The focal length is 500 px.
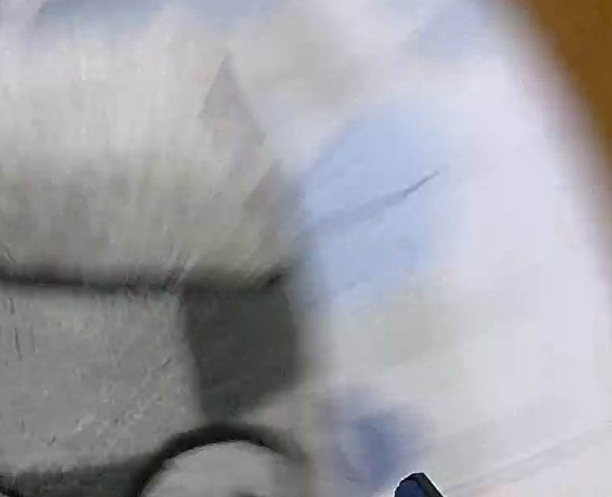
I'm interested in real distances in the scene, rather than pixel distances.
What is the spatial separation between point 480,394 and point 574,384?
0.035 m

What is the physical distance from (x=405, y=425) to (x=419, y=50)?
119 mm

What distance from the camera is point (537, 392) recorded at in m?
0.148

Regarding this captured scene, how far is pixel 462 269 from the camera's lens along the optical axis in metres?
0.152

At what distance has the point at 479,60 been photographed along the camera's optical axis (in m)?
0.154

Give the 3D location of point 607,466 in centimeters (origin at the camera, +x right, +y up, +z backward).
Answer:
(11.2, -6.8, -14.5)

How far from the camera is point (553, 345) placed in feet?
0.486

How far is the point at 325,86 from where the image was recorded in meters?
0.158

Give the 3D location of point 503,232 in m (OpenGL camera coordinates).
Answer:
(0.062, 0.007, -0.150)

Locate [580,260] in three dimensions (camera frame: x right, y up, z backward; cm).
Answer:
(9.0, 0.0, -14.8)

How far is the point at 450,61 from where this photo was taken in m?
0.155

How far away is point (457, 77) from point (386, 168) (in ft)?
0.132

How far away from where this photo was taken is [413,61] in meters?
0.156

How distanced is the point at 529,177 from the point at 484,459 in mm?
90

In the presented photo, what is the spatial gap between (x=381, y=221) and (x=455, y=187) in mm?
26

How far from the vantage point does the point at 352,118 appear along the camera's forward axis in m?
0.157

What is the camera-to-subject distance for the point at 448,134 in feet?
0.503

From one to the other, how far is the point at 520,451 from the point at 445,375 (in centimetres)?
3.8
